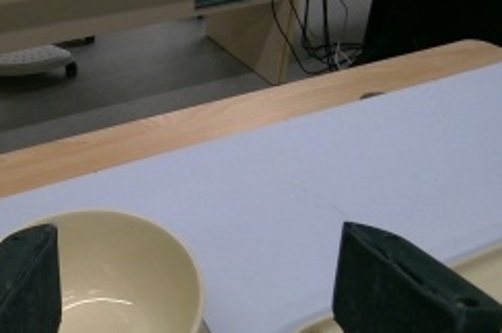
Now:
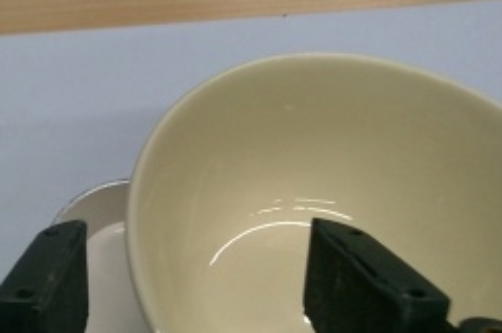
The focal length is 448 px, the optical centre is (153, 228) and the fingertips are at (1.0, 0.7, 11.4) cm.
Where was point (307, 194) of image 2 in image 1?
[89, 283]
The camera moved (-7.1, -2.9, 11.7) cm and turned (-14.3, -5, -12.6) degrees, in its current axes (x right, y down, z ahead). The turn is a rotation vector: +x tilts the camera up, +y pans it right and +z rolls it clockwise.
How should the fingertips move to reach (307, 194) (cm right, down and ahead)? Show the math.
In image 1: (89, 283)
Lens distortion: small
Without the rotation = (89, 283) rotated by (14.3, 5, 12.6) degrees = (130, 160)
Disparity in x = 130 - 307 = -177 px
Pixels from centre = 130 - 153 = -23 px
Depth = (focal length * move right - pixels from centre * move ahead) / disparity = (448 * (-7.1) - (-23) * 11.7) / (-177) = (-3180.8 - (-269.1)) / (-177) = -2911.7 / (-177) = 16.5 cm
Right of the camera = (x - centre x) * depth / focal length = (307 - 153) * 16.5 / 448 = 5.7 cm
Down from the camera = (y - centre y) * depth / focal length = (194 - 228) * 16.5 / 448 = -1.3 cm
Offset = (right, down, depth) - fingertips = (5.7, -1.3, 16.5) - (1.0, 0.7, 11.4) = (4.7, -2.0, 5.1) cm
Between the fingers? no
